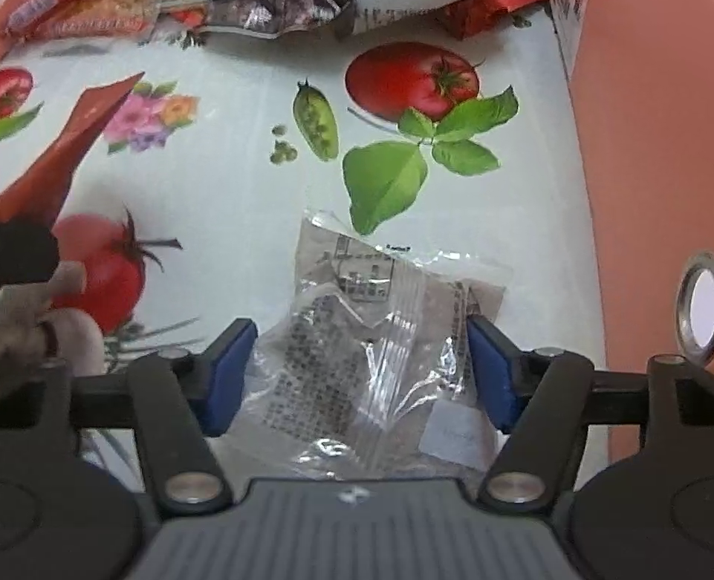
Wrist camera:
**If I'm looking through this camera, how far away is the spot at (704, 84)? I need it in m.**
about 0.107m

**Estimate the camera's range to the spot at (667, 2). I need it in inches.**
about 4.9in

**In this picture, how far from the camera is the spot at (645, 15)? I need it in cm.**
about 14.3cm

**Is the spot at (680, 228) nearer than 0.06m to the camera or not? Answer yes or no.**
no

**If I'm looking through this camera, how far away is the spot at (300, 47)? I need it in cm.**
about 27.7cm

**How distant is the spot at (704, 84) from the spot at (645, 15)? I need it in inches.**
about 2.1in

